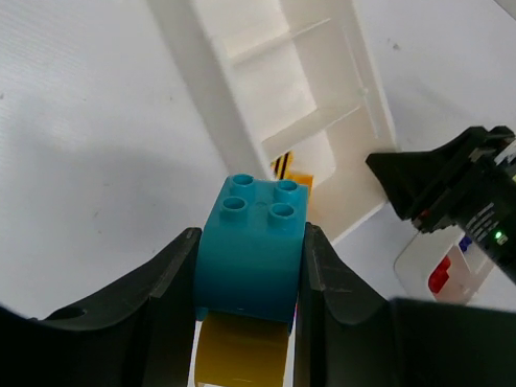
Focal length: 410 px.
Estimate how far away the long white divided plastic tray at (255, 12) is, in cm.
39.2
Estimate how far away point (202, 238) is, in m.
0.127
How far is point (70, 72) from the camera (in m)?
0.328
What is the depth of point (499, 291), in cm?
68.4
